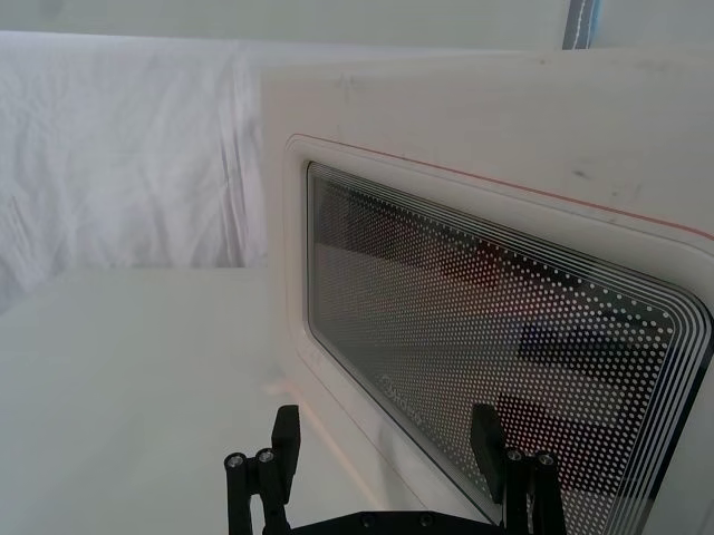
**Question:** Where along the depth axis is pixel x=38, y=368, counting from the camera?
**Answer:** Roughly 40.3 cm.

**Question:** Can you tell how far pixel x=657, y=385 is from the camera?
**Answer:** Roughly 12.5 cm.

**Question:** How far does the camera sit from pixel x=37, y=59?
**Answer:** Roughly 58.2 cm.

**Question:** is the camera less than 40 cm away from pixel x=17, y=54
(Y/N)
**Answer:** N.

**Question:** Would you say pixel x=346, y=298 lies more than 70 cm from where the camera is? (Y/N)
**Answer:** N.

